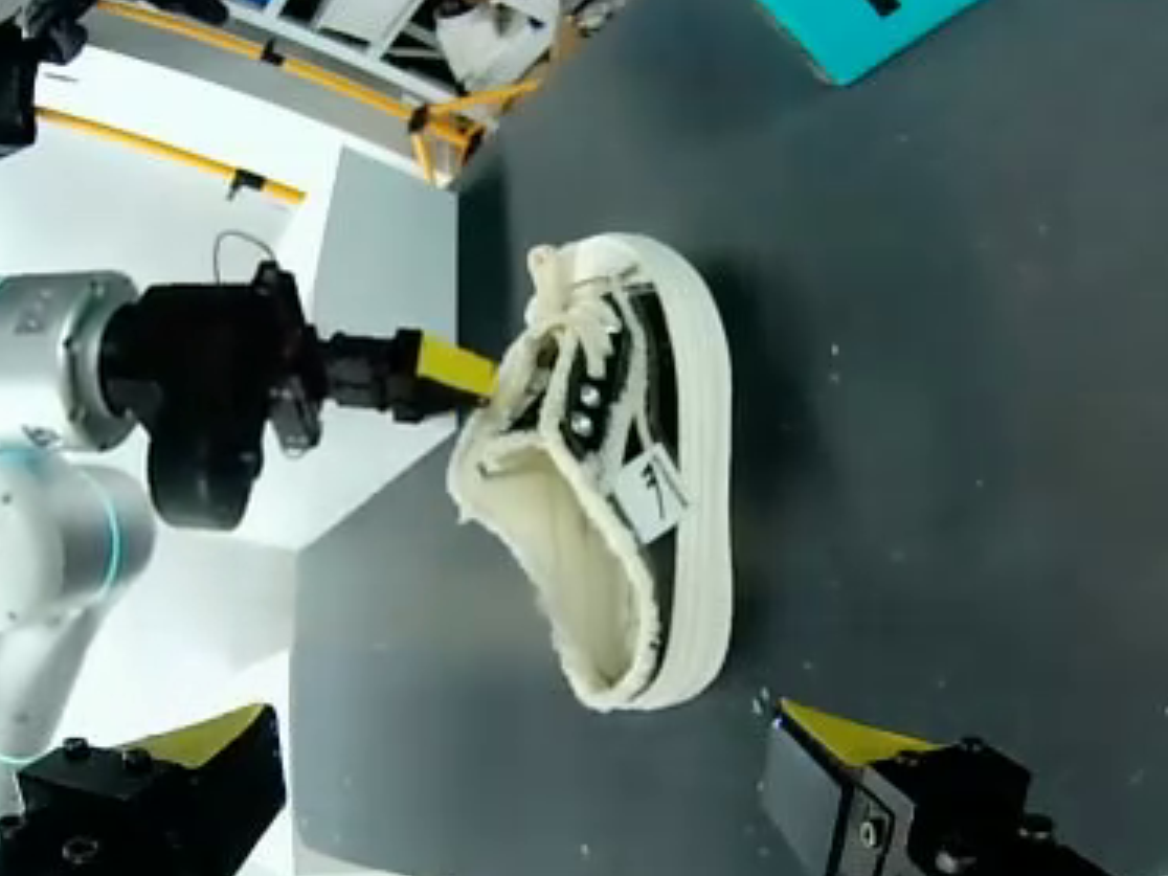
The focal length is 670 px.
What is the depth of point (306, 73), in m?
1.735
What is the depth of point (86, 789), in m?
0.064
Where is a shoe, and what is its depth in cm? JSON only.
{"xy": [620, 522], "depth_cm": 27.9}
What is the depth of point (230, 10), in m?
1.703
